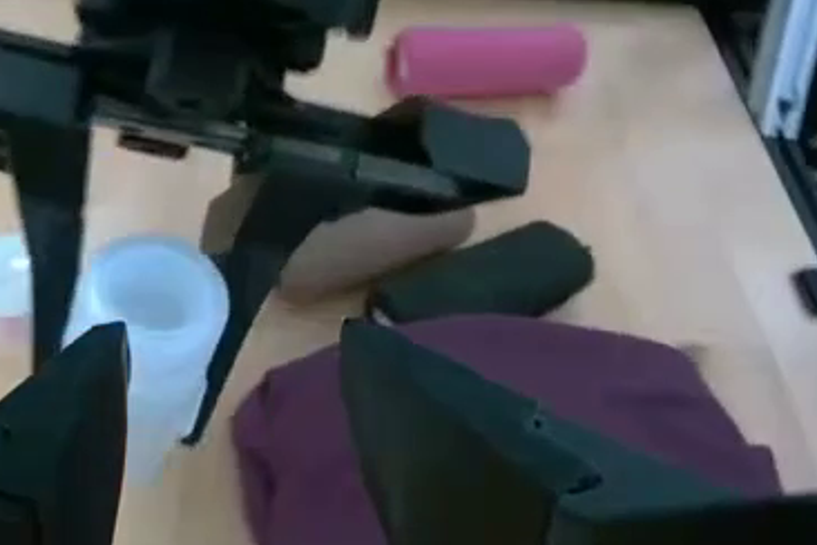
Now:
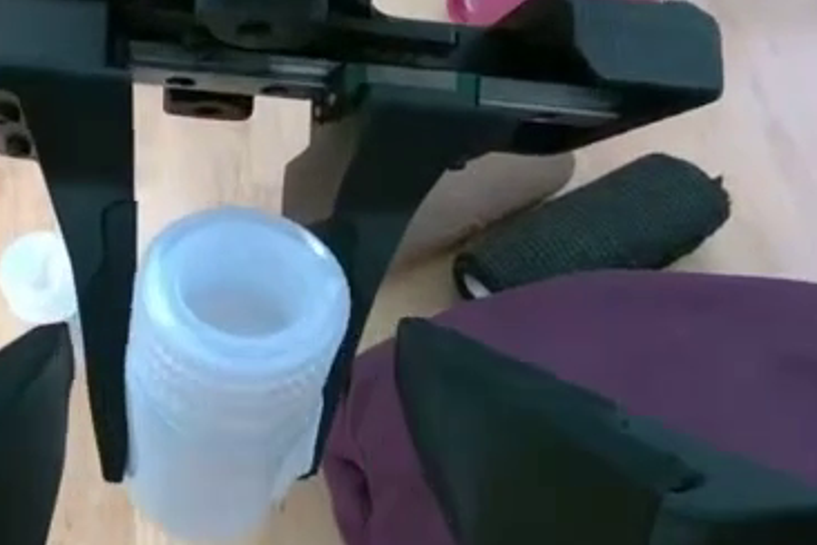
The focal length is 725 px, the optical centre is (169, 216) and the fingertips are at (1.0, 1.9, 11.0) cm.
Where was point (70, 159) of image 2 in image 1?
[39, 184]
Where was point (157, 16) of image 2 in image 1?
[117, 80]
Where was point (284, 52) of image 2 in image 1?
[212, 118]
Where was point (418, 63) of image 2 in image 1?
[314, 137]
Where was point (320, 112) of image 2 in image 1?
[237, 165]
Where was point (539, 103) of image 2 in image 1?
[399, 179]
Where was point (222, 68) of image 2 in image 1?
[164, 123]
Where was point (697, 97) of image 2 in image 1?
[507, 190]
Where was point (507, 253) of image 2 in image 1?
[411, 292]
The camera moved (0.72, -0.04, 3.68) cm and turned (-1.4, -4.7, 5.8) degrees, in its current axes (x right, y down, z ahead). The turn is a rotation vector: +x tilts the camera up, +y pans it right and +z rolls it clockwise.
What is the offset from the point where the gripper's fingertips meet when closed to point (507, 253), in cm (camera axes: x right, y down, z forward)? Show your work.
Same point in image 1: (411, 292)
Lens distortion: small
Without the rotation = (411, 292) rotated by (1.4, 4.7, -5.8) degrees = (484, 248)
Shift in x = 484 − 507 = -23 px
Pixels from centre = 484 − 169 = 315 px
Depth = (focal length × move right − pixels from centre × move ahead) / shift = (725 × 0.72 − 315 × 3.68) / (-23) = (522 − 1159.2) / (-23) = -637.2 / (-23) = 27.7 cm
Right of the camera = (x − centre x) × depth / focal length = (507 − 169) × 27.7 / 725 = 12.9 cm
Down from the camera = (y − centre y) × depth / focal length = (253 − 216) × 27.7 / 725 = 1.4 cm
From the fingertips = (right, down, depth) − fingertips = (12.9, 1.4, 27.7) − (1.0, 1.9, 11.0) = (11.9, -0.5, 16.7) cm
Is that point where the fingertips would close? no
